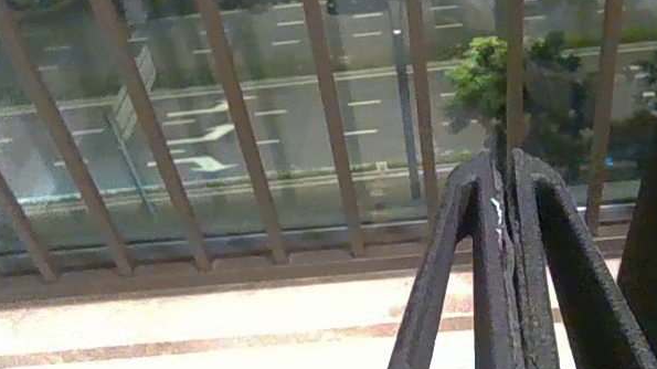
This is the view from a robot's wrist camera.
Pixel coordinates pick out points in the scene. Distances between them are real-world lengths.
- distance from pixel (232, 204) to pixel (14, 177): 310 mm
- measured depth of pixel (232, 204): 1137 mm
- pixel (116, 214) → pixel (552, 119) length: 670 mm
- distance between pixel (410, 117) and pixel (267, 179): 235 mm
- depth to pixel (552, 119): 1002 mm
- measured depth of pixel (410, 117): 1015 mm
